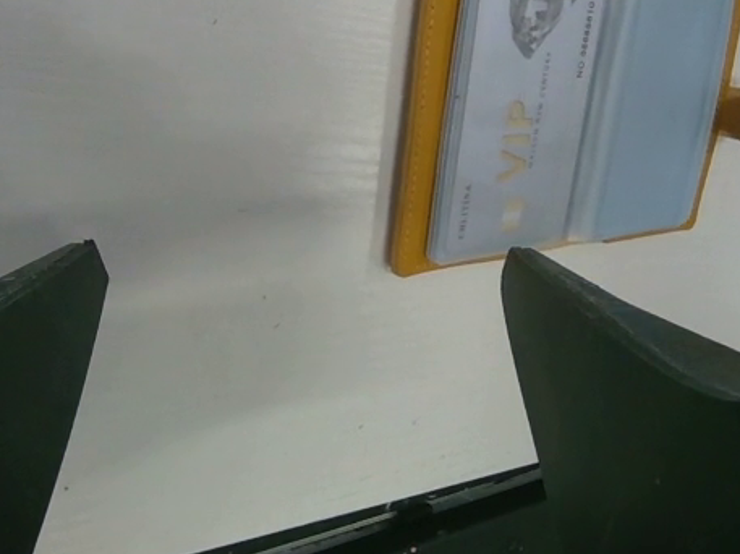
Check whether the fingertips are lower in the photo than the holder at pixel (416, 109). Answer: yes
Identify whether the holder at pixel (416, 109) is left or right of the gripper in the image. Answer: right
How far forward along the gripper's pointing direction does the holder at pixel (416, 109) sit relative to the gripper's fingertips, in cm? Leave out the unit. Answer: 6.8
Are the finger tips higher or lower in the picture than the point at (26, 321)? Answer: higher
